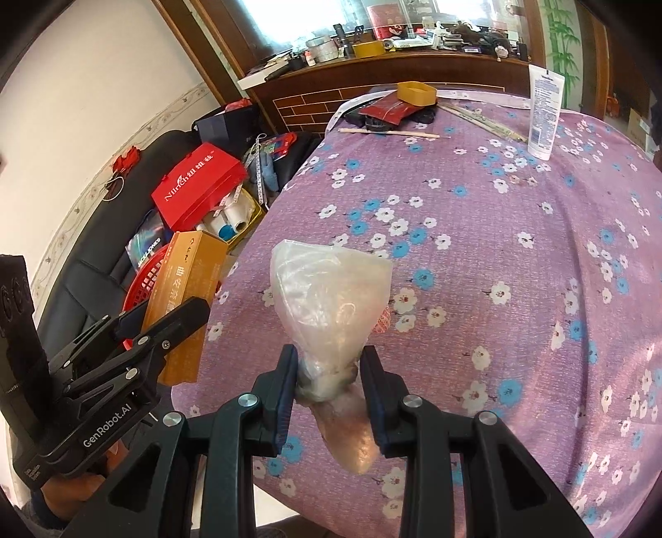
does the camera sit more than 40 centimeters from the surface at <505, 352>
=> Nope.
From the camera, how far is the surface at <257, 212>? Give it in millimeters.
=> Around 816 millimeters.
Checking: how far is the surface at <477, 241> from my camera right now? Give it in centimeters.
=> Around 24.1 centimeters.
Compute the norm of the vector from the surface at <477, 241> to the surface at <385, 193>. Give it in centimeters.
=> Around 14.0 centimeters.
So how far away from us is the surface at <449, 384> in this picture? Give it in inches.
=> Around 7.3 inches.
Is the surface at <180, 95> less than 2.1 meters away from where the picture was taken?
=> Yep.
